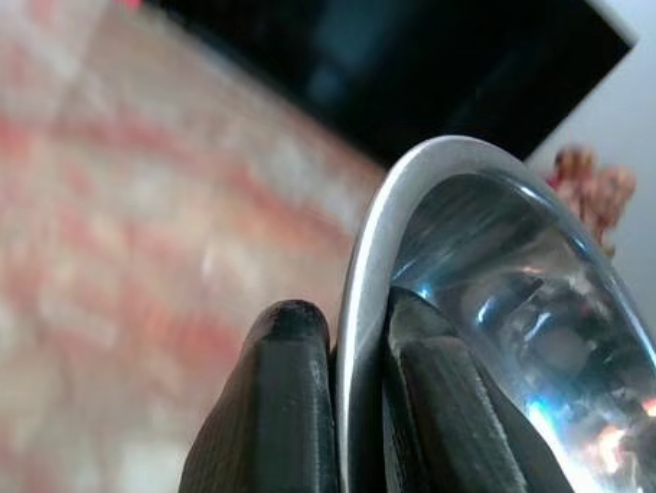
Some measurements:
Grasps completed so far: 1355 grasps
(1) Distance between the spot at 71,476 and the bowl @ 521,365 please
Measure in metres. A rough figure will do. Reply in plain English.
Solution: The 3D distance between the spot at 71,476 and the bowl @ 521,365 comes to 0.15 metres.
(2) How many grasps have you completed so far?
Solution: 1355 grasps
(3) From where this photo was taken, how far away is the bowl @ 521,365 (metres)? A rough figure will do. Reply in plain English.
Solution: The z-distance from the camera to the bowl @ 521,365 is 0.19 metres.
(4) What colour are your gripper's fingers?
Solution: Black
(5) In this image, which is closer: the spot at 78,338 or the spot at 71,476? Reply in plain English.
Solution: Between the spot at 78,338 and the spot at 71,476, the one more in the foreground is the spot at 71,476.
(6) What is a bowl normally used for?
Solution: Holding food or liquids
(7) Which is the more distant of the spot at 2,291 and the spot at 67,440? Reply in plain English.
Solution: Of the spot at 2,291 and the spot at 67,440, the camera is farther from the spot at 2,291.
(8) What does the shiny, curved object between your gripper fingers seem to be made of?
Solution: It seems to be made of polished metal, probably stainless steel.
